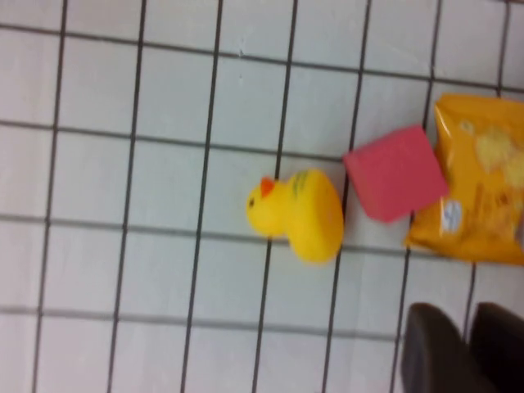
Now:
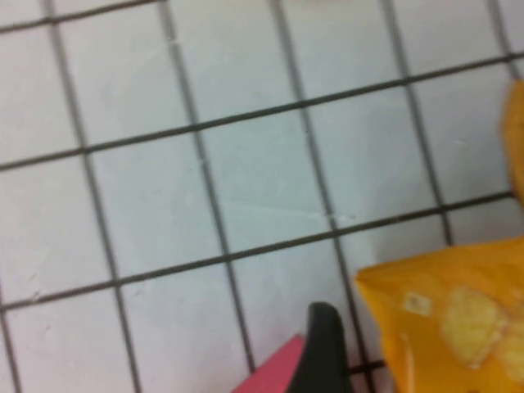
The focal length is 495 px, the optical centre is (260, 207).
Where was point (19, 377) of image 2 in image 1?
[215, 100]
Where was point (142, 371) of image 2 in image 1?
[288, 122]
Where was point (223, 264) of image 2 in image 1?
[357, 75]
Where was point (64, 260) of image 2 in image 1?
[263, 37]
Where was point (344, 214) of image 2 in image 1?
[441, 69]
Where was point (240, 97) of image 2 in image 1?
out of view
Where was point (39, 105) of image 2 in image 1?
out of view
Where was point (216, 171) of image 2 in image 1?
[373, 13]
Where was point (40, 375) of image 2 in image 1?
[228, 103]
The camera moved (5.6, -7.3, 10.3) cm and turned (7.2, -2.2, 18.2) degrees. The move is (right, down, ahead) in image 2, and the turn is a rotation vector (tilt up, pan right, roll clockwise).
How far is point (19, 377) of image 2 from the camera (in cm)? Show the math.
Same point in image 1: (215, 100)
Lens distortion: small
Without the rotation = (215, 100) rotated by (-7.2, 2.2, -18.2) degrees = (214, 179)
Disparity in y = 179 - 377 = -198 px
Pixels from centre = 179 - 207 = -28 px
Depth = (focal length * move down - pixels from centre * move ahead) / disparity = (495 * (-7.3) - (-28) * 10.3) / (-198) = (-3613.5 - (-288.4)) / (-198) = -3325.1 / (-198) = 16.8 cm
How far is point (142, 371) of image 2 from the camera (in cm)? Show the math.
Same point in image 1: (288, 122)
Lens distortion: small
Without the rotation = (288, 122) rotated by (-7.2, 2.2, -18.2) degrees = (288, 177)
Disparity in y = 177 - 371 = -194 px
Pixels from centre = 177 - 207 = -30 px
Depth = (focal length * move down - pixels from centre * move ahead) / disparity = (495 * (-7.3) - (-30) * 10.3) / (-194) = (-3613.5 - (-309)) / (-194) = -3304.5 / (-194) = 17.0 cm
